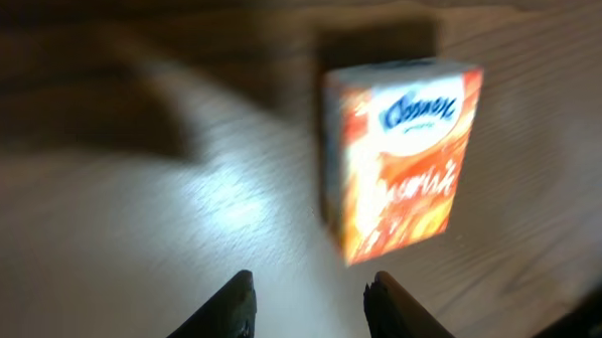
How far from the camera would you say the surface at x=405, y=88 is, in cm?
About 9.9cm.
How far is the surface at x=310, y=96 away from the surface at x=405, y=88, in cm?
Best guess: 3.4cm.
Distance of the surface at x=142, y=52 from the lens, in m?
It's roughly 0.091m from the lens.
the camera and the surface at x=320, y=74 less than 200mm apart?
Yes
